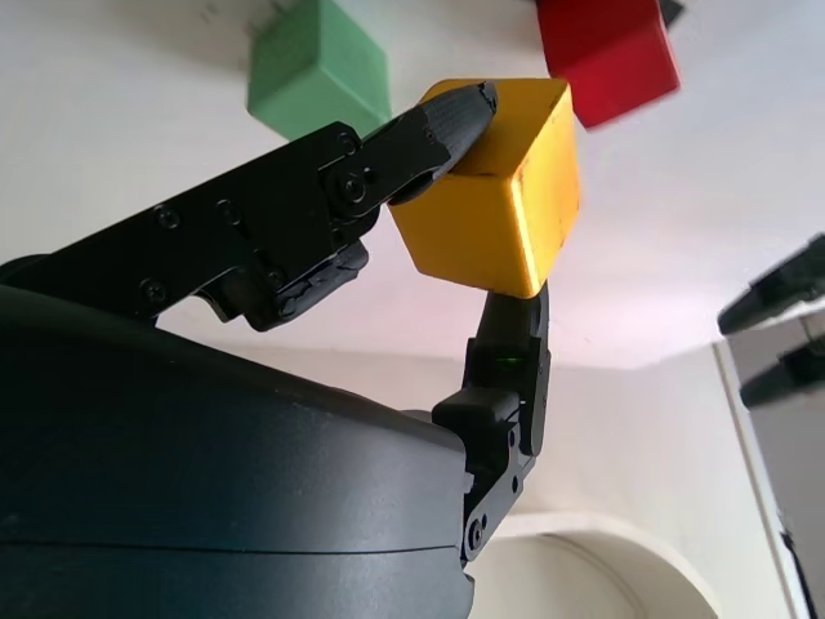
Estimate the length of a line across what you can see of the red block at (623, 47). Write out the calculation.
Physical span ≈ 4.8 cm
Edges: (548, 68), (667, 36)
Span in the image = √((667 − 548)² + (68 − 36)²) = 123 px
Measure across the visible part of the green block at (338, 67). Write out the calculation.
Physical span ≈ 6.7 cm
Edges: (250, 72), (386, 65)
Span in the image = √((386 − 250)² + (72 − 65)²) = 136 px
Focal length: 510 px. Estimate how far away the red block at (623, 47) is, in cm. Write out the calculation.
Depth = focal length × physical span ÷ span in the image = 510 × 4.8 ÷ 123 = 19.9 cm
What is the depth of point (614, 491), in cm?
88.8
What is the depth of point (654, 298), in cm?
61.3
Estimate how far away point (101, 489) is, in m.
0.049
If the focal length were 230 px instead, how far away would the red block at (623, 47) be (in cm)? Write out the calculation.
Depth = focal length × physical span ÷ span in the image = 230 × 4.8 ÷ 123 = 9.0 cm
